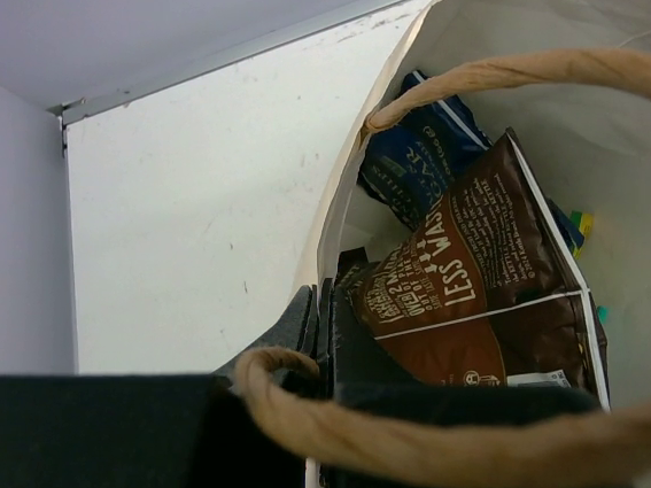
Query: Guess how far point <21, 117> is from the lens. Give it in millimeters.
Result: Approximately 585mm.
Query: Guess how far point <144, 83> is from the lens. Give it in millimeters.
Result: Approximately 581mm.
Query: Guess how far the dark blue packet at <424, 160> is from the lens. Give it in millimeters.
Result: Approximately 248mm.
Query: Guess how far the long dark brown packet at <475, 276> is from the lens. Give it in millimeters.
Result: Approximately 221mm.
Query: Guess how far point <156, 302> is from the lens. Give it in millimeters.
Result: Approximately 501mm.
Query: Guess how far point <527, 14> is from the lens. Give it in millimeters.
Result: Approximately 164mm.
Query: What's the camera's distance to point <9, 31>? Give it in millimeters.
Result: I'd estimate 497mm.
